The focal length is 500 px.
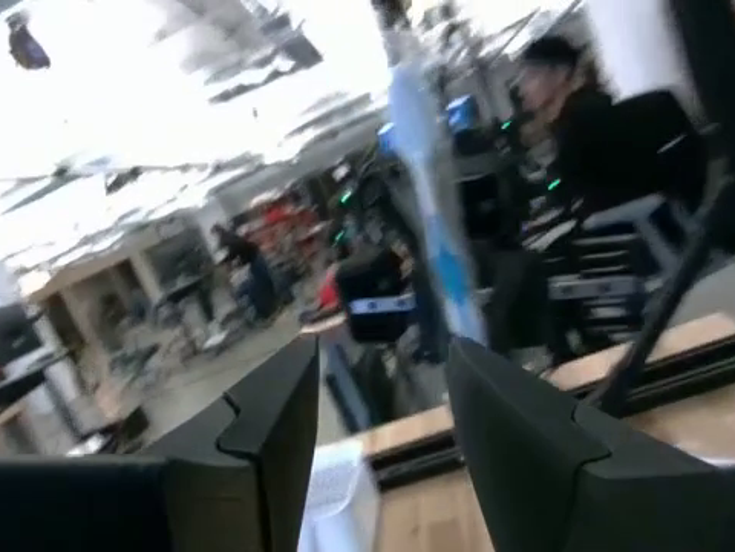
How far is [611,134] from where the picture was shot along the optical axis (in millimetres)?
1747

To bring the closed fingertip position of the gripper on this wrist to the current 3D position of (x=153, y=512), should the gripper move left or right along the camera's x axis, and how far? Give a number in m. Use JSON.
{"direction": "left", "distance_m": 0.019}

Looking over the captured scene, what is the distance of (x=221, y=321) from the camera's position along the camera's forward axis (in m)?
5.638

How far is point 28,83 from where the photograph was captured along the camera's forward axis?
3466 mm

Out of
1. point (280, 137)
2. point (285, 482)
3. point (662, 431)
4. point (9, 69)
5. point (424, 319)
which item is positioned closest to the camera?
point (285, 482)

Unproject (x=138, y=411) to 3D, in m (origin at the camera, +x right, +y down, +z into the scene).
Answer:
(-2.219, 1.314, 4.665)

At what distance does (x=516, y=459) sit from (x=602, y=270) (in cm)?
25.2

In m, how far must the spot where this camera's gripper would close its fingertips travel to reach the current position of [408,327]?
0.224

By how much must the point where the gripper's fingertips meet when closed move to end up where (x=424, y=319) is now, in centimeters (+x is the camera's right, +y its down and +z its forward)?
(3.2, 0.8, 21.0)

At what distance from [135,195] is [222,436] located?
5.844 m

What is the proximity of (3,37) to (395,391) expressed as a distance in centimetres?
329.2

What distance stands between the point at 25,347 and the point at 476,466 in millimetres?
4551

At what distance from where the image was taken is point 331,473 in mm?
663

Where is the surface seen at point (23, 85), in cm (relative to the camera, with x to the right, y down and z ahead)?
(-249.2, -138.4, 344.4)

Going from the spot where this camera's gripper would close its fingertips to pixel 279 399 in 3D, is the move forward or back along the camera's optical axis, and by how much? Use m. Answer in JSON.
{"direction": "back", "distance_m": 0.035}

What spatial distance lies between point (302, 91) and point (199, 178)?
4.798 ft

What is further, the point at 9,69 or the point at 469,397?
the point at 9,69

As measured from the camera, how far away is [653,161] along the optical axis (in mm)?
1744

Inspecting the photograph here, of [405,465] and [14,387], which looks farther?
[14,387]

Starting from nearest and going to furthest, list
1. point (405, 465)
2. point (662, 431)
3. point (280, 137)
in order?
point (662, 431)
point (405, 465)
point (280, 137)

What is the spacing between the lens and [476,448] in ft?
0.295

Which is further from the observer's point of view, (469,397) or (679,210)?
(679,210)

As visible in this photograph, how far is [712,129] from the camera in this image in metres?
0.572

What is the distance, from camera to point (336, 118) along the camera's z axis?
17.728 feet

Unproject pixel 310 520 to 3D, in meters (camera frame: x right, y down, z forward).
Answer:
(-0.065, 0.274, 0.548)

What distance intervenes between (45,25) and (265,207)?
269.9 centimetres

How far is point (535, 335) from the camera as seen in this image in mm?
294
